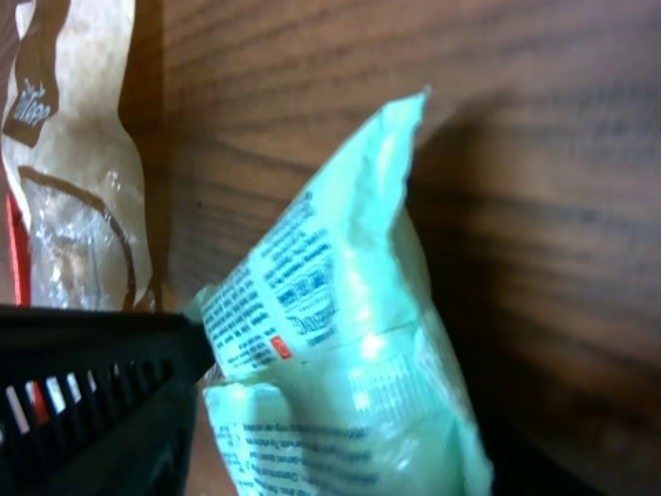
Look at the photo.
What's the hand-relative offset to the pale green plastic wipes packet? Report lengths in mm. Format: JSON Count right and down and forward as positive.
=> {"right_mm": 4, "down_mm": -13, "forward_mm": -11}
